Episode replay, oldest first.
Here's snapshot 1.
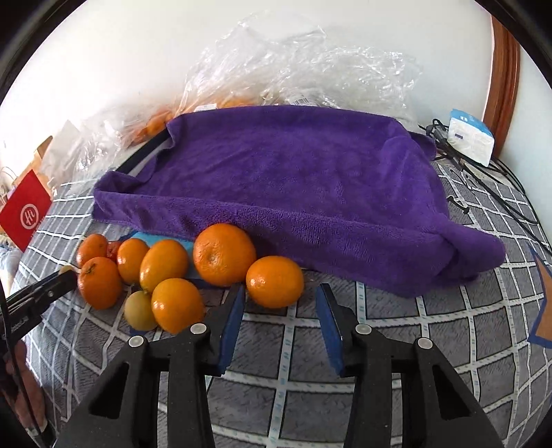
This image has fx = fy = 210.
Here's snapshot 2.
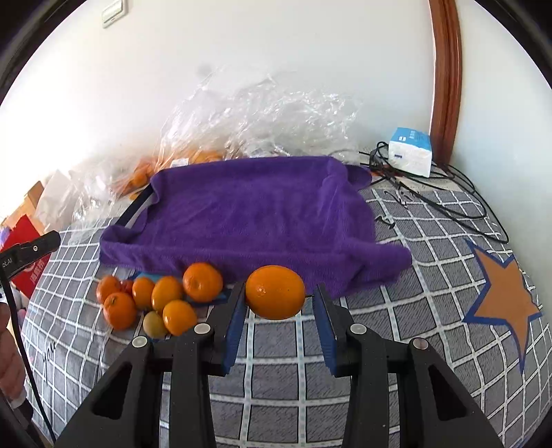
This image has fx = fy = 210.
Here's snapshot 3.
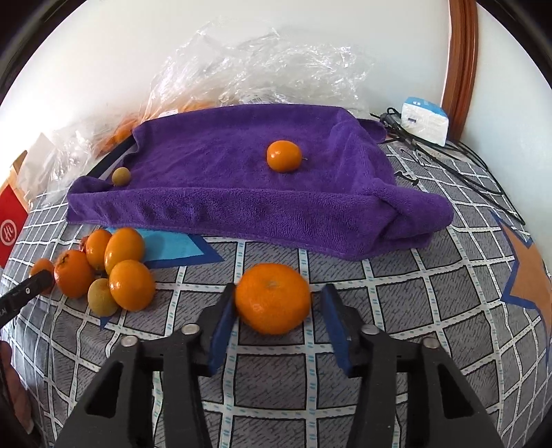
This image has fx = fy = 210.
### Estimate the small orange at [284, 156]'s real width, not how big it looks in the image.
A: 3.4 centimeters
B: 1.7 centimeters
A

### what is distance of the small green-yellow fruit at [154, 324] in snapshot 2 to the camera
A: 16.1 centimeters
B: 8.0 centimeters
A

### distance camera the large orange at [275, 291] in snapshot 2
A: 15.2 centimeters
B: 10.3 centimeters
B

